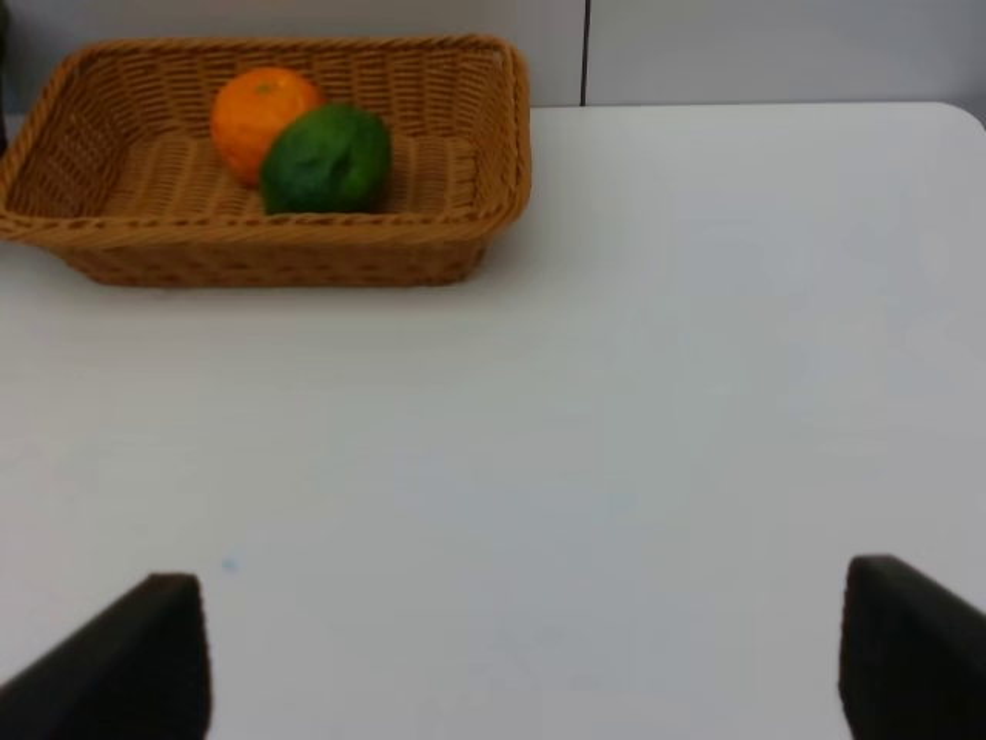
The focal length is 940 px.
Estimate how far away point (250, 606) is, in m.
0.413
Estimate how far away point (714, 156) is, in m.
0.631
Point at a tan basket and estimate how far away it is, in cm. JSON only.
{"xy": [114, 181], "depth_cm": 61.5}
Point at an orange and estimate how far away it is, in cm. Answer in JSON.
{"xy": [258, 104], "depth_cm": 57.0}
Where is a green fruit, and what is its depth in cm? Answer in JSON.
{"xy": [327, 165], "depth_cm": 51.9}
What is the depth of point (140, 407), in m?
0.493
